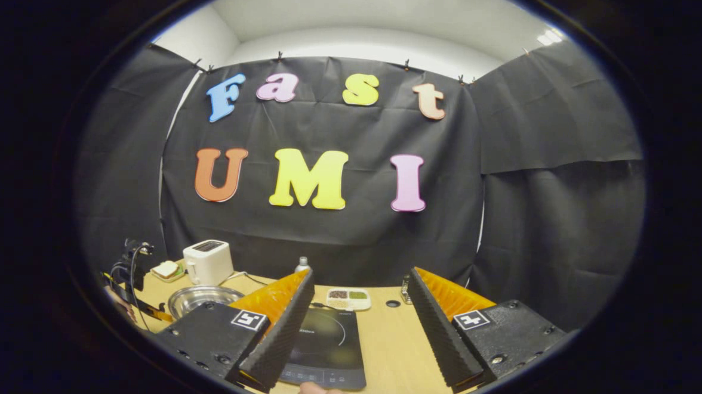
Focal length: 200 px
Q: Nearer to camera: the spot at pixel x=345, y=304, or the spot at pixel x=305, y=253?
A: The spot at pixel x=345, y=304.
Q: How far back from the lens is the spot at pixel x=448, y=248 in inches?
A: ~33.8in.
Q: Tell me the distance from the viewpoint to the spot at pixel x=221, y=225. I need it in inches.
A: ~32.2in.
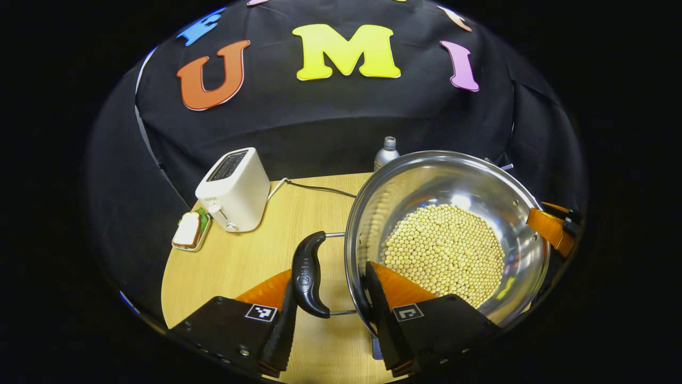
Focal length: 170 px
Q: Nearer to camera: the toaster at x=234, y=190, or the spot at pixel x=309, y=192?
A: The toaster at x=234, y=190.
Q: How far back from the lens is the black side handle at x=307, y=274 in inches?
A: ~4.3in.
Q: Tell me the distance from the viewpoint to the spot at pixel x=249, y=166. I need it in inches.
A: ~14.7in.
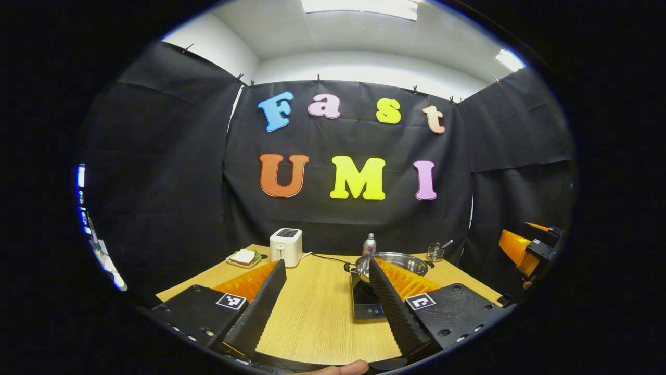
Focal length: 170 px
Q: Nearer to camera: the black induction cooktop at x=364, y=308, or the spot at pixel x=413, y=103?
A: The black induction cooktop at x=364, y=308.
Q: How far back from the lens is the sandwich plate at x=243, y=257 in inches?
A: ~23.9in.
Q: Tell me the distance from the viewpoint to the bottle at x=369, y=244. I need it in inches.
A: ~27.2in.
